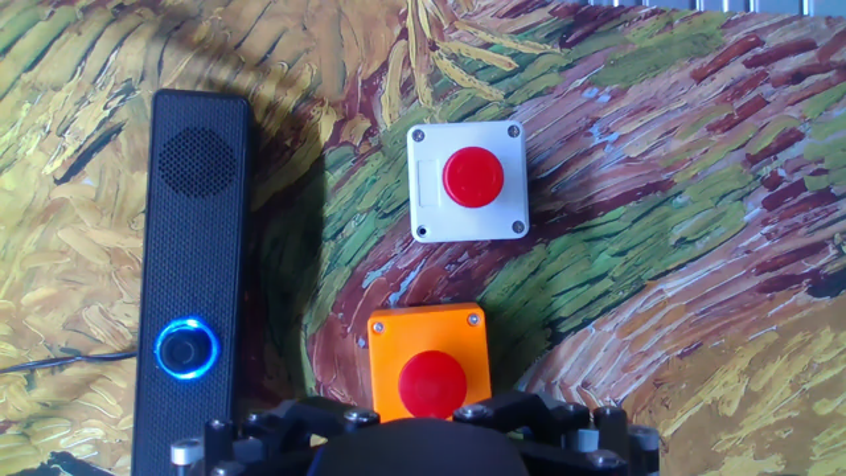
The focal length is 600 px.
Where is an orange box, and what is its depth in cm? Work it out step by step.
Location: (427, 370)
Opposite edges: (371, 367), (487, 357)
Size in pixels = sqrt((487 - 371)**2 + (367 - 357)**2) = 116 px
Real size ~ 7.1 cm
Depth = focal length * real size / size in pixels = 600 * 7.1 / 116 = 36.7 cm
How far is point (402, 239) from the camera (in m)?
0.422
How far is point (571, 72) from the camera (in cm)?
42.6
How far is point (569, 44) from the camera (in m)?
0.427
